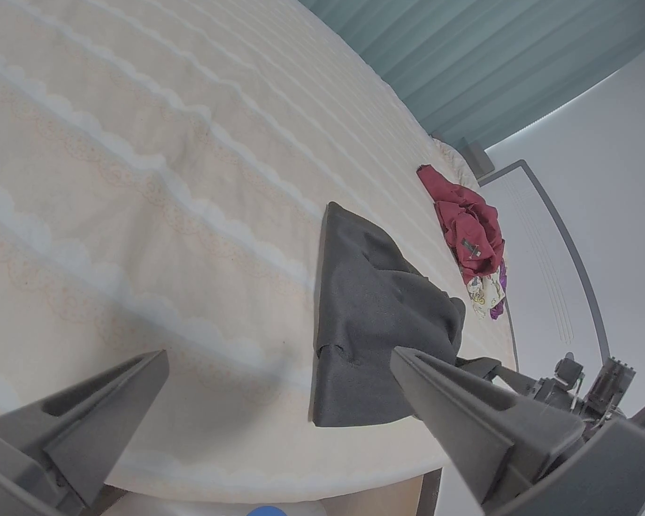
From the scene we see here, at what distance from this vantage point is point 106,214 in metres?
0.103

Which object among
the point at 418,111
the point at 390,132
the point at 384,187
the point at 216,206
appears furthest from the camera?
the point at 418,111

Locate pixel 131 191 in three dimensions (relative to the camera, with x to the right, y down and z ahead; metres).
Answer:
(-0.117, -0.040, 0.118)

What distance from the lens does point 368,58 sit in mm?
1225

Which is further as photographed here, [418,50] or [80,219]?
[418,50]

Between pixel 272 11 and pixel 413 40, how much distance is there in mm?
1139

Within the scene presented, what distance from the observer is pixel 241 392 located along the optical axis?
0.434ft

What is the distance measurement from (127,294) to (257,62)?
352mm

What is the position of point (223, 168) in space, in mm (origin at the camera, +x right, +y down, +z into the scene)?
(-80, -73, 179)

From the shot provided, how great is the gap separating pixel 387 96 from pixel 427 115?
2.820ft

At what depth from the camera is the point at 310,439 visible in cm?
15.4

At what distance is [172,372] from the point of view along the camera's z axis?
0.108 metres

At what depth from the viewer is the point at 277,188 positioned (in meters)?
0.218

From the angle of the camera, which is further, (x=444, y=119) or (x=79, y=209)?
(x=444, y=119)

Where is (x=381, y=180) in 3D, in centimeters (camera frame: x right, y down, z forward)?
(10.6, -13.2, 41.6)

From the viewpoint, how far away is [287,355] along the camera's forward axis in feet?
0.548

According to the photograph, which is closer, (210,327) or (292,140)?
(210,327)

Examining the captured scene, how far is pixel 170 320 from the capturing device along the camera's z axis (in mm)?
116

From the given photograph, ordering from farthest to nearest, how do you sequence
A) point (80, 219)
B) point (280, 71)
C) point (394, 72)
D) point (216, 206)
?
point (394, 72) > point (280, 71) > point (216, 206) > point (80, 219)

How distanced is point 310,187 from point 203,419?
22.7 centimetres

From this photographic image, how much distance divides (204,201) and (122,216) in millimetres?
60

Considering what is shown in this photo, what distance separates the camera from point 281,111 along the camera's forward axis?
0.889 ft

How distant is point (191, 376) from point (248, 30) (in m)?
0.499
